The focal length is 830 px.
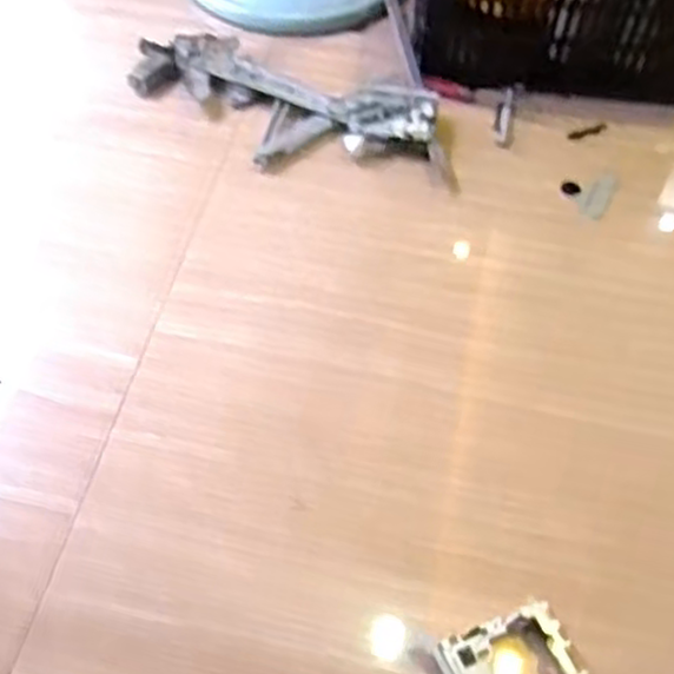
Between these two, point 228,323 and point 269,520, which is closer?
point 269,520

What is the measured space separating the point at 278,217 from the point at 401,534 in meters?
0.533

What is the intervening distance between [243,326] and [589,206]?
558mm

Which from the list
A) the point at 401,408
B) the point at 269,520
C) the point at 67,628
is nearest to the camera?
the point at 67,628

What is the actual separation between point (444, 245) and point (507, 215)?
113 mm

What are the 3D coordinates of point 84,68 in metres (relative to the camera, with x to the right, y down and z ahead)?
(-0.516, -0.528, 1.770)

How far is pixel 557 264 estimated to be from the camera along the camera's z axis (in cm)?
123.4

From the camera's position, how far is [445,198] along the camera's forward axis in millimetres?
1304

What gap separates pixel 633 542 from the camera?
92.5 cm

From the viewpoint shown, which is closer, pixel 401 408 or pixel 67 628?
pixel 67 628

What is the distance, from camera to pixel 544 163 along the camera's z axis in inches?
53.00

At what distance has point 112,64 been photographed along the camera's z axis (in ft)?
5.865

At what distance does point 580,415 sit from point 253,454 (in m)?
0.419

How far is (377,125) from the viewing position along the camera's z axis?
4.404 feet

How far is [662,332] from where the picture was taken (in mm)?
1150

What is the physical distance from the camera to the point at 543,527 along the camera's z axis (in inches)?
36.91

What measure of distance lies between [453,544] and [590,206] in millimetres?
610

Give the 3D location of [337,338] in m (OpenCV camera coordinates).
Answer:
(-0.001, 0.008, 1.127)

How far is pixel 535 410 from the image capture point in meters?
1.078

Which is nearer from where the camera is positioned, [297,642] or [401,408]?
[297,642]

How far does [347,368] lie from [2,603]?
0.513 metres

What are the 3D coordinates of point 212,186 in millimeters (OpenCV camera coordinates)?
(-186, -214, 1274)

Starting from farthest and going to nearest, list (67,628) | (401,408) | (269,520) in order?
(401,408) > (269,520) > (67,628)
